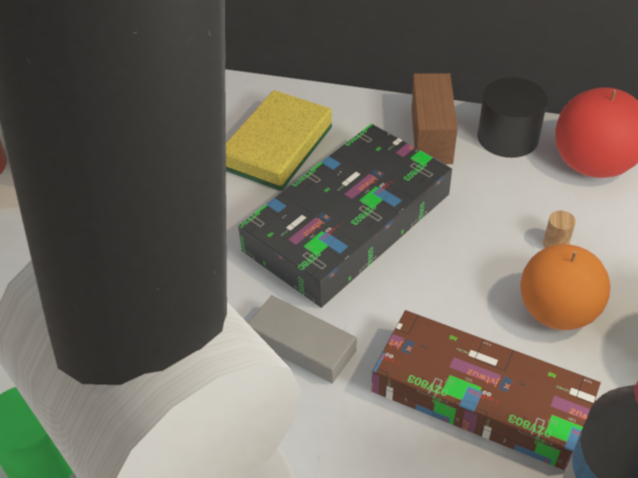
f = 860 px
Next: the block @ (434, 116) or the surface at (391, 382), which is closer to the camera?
surface at (391, 382)
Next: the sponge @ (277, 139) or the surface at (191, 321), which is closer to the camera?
surface at (191, 321)
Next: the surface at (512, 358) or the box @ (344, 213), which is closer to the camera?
surface at (512, 358)
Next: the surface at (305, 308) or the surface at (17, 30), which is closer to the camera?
surface at (17, 30)
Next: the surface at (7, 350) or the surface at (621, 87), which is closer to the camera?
surface at (7, 350)
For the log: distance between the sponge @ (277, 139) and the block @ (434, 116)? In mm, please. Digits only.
147
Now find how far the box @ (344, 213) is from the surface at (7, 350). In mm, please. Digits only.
355
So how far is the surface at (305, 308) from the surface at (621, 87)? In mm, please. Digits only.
581
